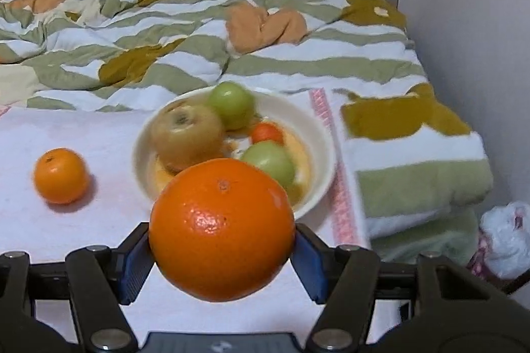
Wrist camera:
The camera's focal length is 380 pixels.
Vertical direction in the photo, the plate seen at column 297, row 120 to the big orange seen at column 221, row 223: down.
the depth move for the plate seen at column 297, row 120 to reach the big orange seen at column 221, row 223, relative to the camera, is closer
